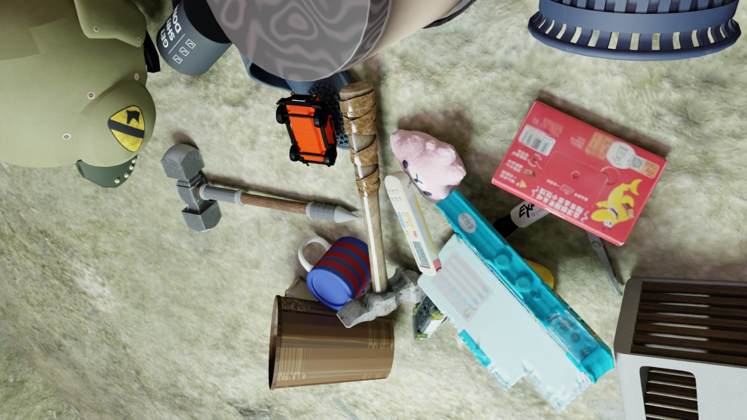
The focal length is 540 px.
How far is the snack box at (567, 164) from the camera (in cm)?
50.8
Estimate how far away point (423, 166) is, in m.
0.565
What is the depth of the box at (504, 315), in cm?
57.9
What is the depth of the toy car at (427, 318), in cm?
74.5
